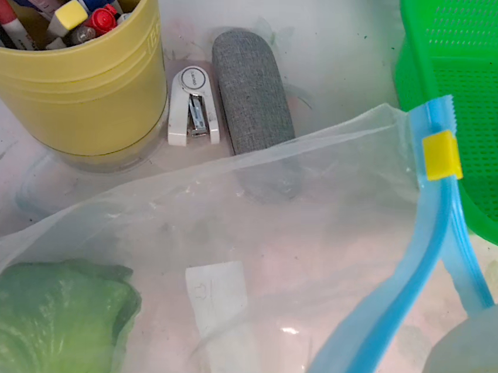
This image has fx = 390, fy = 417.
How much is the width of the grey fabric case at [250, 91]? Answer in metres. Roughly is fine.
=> 0.06 metres
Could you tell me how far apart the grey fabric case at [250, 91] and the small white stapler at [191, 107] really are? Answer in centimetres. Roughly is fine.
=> 5 centimetres
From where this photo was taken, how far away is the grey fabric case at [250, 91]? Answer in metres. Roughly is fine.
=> 0.35 metres
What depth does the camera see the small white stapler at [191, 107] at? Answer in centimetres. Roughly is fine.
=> 34 centimetres
